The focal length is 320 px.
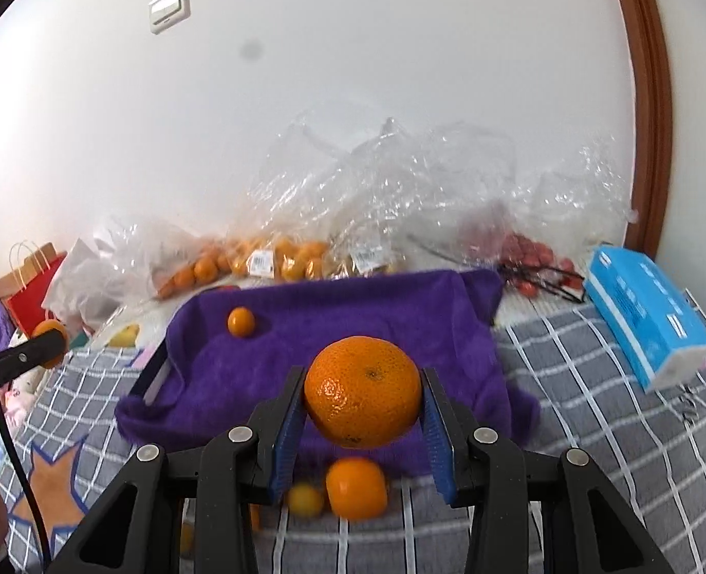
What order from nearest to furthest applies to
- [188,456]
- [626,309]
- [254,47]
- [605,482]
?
[605,482] → [188,456] → [626,309] → [254,47]

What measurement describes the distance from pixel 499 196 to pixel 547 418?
219mm

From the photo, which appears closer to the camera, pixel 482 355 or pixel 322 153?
pixel 482 355

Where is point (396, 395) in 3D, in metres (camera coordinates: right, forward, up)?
(0.014, 0.096, -0.035)

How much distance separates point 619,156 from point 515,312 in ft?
0.942

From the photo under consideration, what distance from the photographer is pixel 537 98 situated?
0.353 meters

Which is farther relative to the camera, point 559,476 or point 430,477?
point 430,477

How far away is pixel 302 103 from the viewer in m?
0.410

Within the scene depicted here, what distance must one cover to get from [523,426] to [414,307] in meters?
0.176

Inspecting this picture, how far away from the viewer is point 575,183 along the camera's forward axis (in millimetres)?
339

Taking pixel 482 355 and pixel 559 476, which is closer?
pixel 559 476

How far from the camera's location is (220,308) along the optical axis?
0.368 meters

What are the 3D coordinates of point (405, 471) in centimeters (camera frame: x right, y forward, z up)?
(3.4, 18.2, -12.1)

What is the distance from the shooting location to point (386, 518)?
0.165 m

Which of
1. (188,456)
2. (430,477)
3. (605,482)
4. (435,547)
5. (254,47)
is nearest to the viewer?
(605,482)

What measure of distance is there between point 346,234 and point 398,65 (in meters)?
0.260

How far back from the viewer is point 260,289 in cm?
36.7

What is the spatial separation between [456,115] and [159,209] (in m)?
0.551

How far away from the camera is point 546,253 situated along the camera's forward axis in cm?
34.4

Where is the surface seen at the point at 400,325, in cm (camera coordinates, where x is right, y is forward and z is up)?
(4.9, 32.2, -3.9)

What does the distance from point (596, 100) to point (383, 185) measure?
1.291 ft

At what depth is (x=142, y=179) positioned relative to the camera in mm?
492

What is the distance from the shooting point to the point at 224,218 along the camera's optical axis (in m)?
0.518
